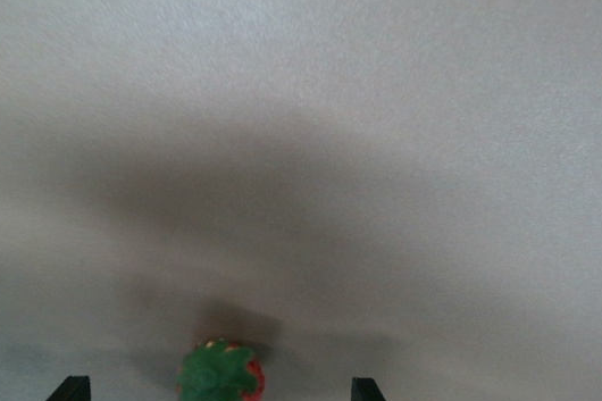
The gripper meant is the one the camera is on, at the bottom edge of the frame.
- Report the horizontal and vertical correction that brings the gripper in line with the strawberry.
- 0.0 centimeters left; 0.9 centimeters up
